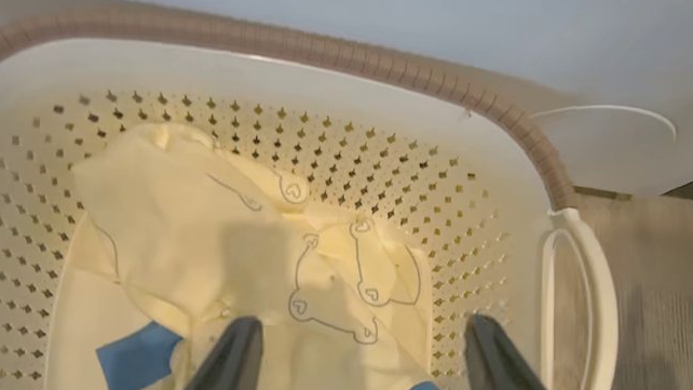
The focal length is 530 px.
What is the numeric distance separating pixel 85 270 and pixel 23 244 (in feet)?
0.149

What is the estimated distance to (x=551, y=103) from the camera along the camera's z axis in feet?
0.919

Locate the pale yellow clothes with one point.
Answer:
(240, 244)

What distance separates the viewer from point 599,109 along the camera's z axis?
281 millimetres

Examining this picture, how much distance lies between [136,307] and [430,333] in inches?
7.46

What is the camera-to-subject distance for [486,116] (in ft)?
0.839

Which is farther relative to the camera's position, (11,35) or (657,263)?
(657,263)

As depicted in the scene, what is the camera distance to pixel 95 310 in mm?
340

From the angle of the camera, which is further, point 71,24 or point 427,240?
point 427,240

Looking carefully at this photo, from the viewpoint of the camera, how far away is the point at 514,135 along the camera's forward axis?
25.0cm

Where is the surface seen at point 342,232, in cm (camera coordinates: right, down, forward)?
(-0.3, 2.7, 36.5)

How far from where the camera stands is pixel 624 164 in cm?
34.8

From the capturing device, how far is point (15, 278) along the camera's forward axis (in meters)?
0.308

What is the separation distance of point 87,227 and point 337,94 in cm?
19.8

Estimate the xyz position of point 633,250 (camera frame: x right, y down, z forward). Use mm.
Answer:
(237, 46, 424)

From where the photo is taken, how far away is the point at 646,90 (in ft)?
0.852

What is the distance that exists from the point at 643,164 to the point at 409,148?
17.2cm

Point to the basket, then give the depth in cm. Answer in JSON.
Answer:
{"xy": [240, 38], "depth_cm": 25.1}

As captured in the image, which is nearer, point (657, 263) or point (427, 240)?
point (427, 240)
